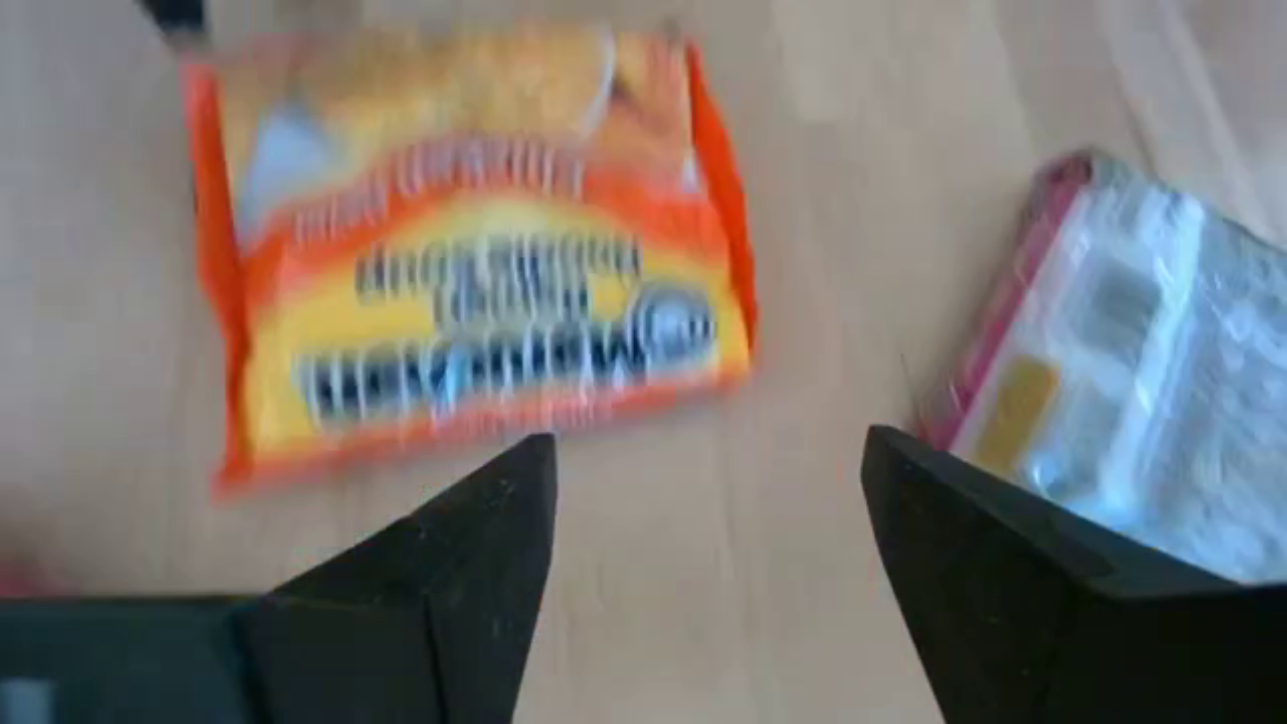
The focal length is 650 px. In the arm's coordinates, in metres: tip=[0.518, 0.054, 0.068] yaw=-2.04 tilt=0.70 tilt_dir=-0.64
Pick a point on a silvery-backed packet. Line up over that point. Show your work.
Silvery-backed packet: at (1127, 383)
Where the gripper would land: (644, 514)
Offset right in the picture ≈ 0.127 m
Offset up in the picture ≈ 0.033 m
Picture right, in the arm's axes = (cos(yaw), sin(yaw)) = (cos(-2.04), sin(-2.04)) = (-0.452, -0.892)
Picture up, in the arm's axes = (-sin(yaw), cos(yaw)) = (0.892, -0.452)
Move = offset right × picture right + offset up × picture up = 0.127 × (-0.452, -0.892) + 0.033 × (0.892, -0.452) = (-0.028, -0.128) m
New position = tip + move = (0.518, 0.054) + (-0.028, -0.128) = (0.490, -0.074) m
Length of the move = √((-0.028)² + (-0.128)²) = 0.131 m
Lined up to begin with (within 0.02 m)? 0.131 ≥ 0.02, so no
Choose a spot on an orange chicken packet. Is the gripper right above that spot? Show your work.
Orange chicken packet: at (473, 282)
Where the gripper would land: (644, 514)
Offset right in the picture ≈ -0.045 m
Offset up in the picture ≈ 0.049 m
Picture right, in the arm's axes = (cos(yaw), sin(yaw)) = (cos(-2.04), sin(-2.04)) = (-0.452, -0.892)
Picture up, in the arm's axes = (-sin(yaw), cos(yaw)) = (0.892, -0.452)
Move = offset right × picture right + offset up × picture up = -0.045 × (-0.452, -0.892) + 0.049 × (0.892, -0.452) = (0.064, 0.018) m
New position = tip + move = (0.518, 0.054) + (0.064, 0.018) = (0.582, 0.072) m
Length of the move = √(0.064² + 0.018²) = 0.066 m
Lined up (within 0.02 m)? 0.066 ≥ 0.02, so no
